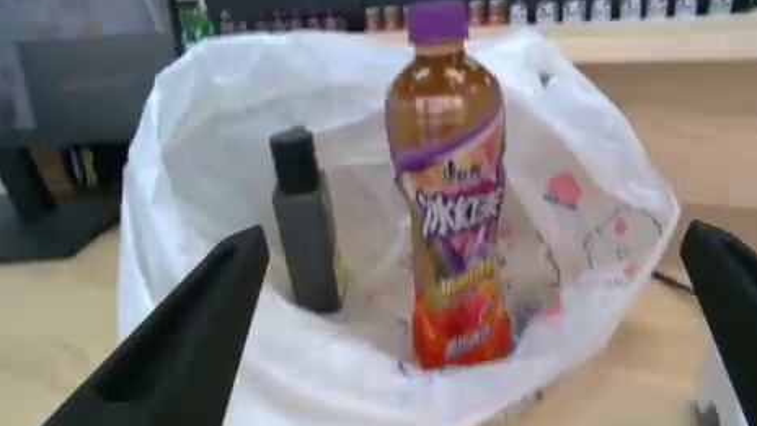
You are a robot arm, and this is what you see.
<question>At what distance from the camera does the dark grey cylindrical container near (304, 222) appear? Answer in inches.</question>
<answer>Approximately 13.1 inches.</answer>
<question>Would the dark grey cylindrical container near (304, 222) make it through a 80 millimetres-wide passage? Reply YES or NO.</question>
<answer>YES.</answer>
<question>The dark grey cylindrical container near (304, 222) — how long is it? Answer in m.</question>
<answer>Approximately 0.123 metres.</answer>
